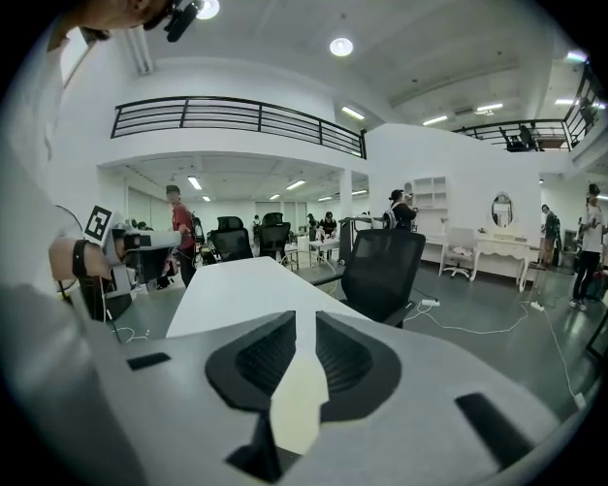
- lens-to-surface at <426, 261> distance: 2.88 metres
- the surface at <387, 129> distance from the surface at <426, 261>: 3.51 metres
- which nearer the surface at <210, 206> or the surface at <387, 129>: the surface at <387, 129>
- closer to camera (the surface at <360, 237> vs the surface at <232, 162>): the surface at <360, 237>
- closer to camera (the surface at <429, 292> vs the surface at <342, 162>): the surface at <429, 292>
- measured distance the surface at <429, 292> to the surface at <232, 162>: 4.67 metres
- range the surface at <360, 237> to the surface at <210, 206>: 6.85 metres
